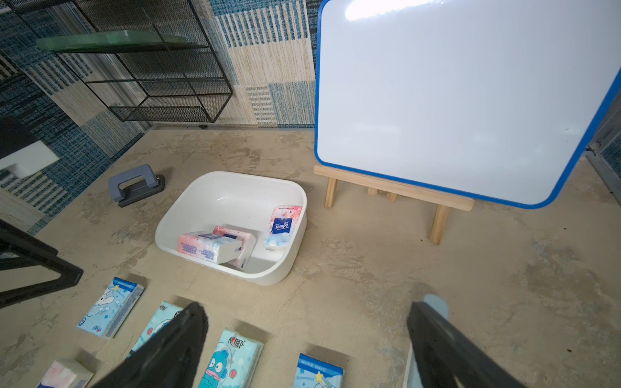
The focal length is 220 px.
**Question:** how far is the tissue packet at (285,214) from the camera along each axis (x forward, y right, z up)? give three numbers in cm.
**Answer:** (38.3, -3.7, -3.8)

